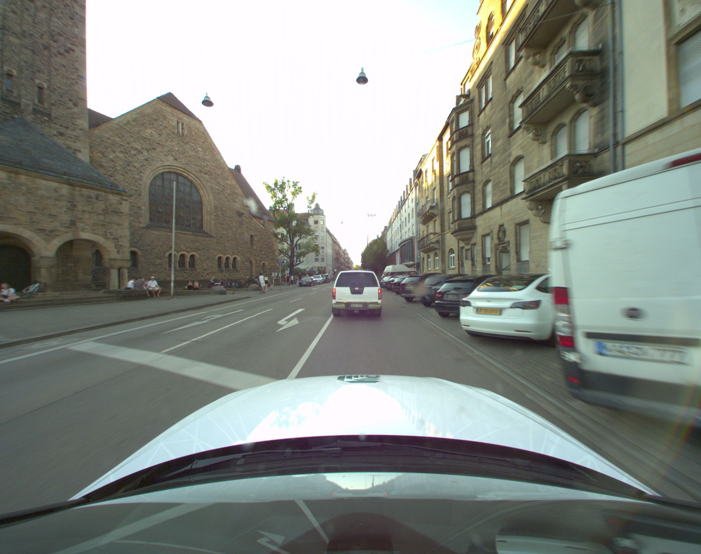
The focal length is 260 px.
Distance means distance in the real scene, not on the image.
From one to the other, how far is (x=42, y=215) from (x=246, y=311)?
12502mm

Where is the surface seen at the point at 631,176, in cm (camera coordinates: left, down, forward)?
(-248, -87, 236)

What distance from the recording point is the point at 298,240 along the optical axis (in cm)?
6249

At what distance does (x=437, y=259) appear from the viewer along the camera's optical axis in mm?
30079

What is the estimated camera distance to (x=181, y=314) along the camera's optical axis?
11520mm

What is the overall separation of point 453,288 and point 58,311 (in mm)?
16754

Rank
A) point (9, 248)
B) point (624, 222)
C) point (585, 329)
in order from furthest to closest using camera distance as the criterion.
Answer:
1. point (9, 248)
2. point (585, 329)
3. point (624, 222)

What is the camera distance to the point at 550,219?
8.89ft

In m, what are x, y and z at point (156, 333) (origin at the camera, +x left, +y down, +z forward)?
(5.58, 1.61, 7.37)

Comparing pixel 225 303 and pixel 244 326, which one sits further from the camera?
pixel 225 303

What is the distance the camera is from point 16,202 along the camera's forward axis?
504 inches

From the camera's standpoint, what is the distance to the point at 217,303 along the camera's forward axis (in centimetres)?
1575

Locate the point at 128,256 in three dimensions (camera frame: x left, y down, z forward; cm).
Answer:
(1455, -124, 1682)

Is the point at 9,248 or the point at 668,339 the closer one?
the point at 668,339

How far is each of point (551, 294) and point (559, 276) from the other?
0.69 ft

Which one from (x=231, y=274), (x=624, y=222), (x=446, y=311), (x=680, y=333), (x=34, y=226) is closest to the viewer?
(x=680, y=333)

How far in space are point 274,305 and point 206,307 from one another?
3.98m

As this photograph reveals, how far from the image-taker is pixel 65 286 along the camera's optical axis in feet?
58.9

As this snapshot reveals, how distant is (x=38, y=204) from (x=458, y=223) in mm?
25726

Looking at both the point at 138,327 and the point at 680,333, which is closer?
the point at 680,333

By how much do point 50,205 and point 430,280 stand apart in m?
20.0

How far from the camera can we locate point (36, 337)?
6986mm

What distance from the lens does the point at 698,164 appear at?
2.07 m
